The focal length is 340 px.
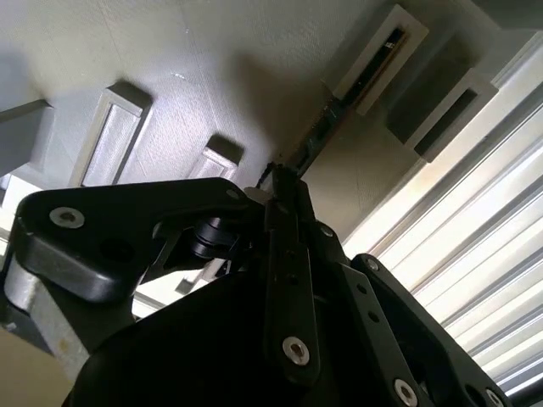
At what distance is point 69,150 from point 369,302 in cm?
15.2

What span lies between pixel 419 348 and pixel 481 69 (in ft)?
0.389

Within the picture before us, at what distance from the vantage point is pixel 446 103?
4.94 inches

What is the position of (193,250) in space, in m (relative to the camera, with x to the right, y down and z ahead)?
(-0.023, 0.015, 0.102)

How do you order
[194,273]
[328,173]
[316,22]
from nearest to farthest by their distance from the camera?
1. [316,22]
2. [328,173]
3. [194,273]

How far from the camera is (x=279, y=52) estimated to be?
0.138 metres

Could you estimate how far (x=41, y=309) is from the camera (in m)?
0.066

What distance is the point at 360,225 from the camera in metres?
0.181

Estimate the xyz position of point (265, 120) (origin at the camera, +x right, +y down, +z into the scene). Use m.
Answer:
(-0.002, -0.037, 0.152)

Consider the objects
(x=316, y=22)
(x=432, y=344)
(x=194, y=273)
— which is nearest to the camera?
(x=432, y=344)

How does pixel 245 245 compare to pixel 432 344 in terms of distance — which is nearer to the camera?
pixel 432 344

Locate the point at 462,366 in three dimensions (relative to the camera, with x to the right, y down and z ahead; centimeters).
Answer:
(4.7, 4.0, 8.1)

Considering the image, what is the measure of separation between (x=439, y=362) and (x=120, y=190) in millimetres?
91

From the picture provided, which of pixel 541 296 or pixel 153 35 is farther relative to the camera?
pixel 541 296

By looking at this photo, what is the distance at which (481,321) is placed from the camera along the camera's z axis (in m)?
0.224

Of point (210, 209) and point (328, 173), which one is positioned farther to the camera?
point (328, 173)

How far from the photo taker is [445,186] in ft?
0.575

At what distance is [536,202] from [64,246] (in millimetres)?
215

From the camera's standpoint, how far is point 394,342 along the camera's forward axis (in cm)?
7.5

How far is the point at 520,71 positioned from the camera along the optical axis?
14.6 cm

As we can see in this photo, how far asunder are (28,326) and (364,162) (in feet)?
0.457

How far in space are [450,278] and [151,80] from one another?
20.1cm

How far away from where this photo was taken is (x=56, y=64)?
0.142m
